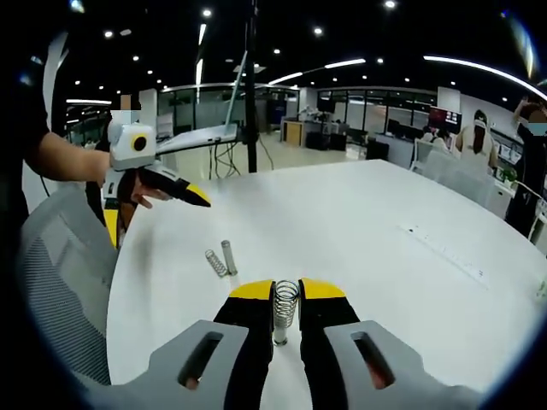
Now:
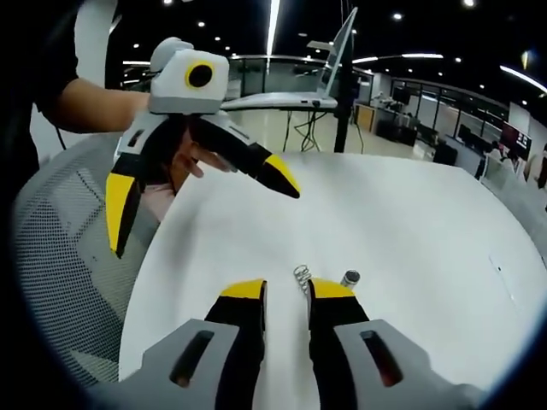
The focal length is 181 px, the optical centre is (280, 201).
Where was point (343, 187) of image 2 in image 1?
[247, 199]
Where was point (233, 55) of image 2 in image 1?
[165, 88]
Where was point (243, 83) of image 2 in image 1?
[174, 116]
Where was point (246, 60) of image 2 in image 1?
[177, 91]
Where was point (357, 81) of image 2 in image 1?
[284, 98]
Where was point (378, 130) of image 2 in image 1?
[307, 142]
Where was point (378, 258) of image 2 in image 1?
[267, 239]
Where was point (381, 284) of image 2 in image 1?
[268, 254]
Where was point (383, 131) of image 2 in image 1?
[312, 143]
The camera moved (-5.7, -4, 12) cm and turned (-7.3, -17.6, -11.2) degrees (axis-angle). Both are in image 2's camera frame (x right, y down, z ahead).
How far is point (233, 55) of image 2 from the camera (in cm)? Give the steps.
Match in image 1: (165, 88)
Lens distortion: too large to triangulate
Depth by eye ≈ 409.9 cm
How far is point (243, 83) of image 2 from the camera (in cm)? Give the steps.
Match in image 1: (174, 116)
Lens distortion: too large to triangulate
Depth by eye ≈ 459.4 cm
